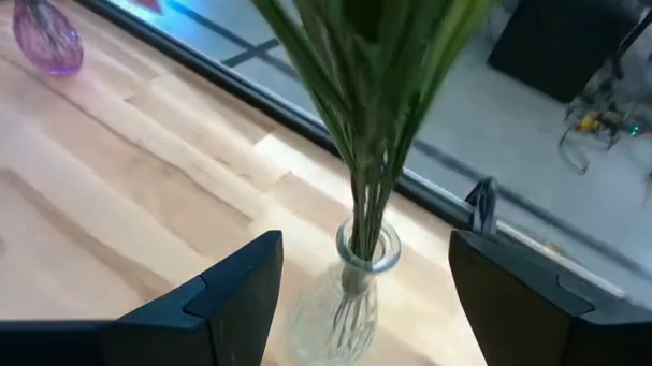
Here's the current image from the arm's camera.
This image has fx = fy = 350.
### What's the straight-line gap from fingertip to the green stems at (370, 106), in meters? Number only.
0.043

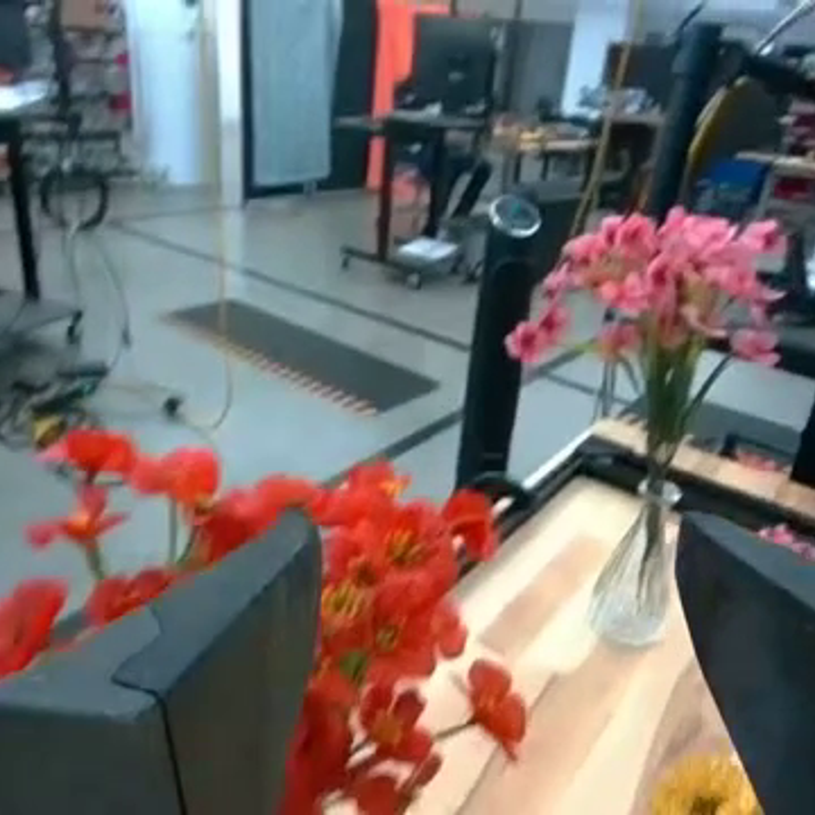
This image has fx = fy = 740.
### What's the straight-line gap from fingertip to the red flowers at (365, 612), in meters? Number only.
0.127

